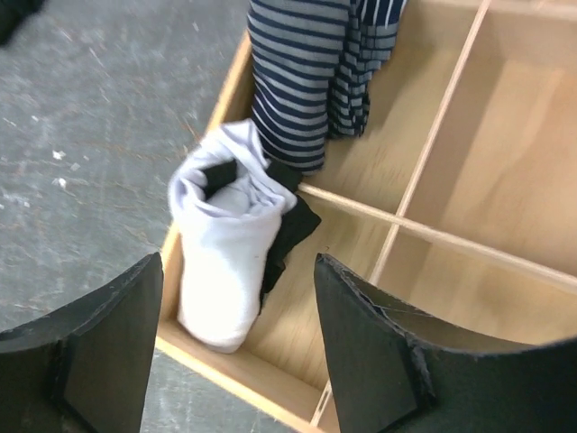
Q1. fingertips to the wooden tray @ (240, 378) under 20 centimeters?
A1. Yep.

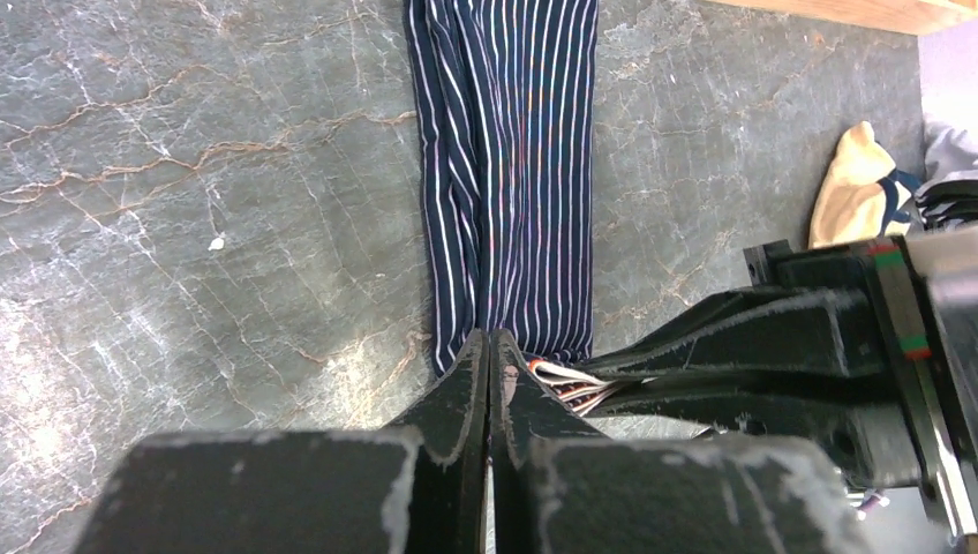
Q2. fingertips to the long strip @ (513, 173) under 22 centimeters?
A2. Yep.

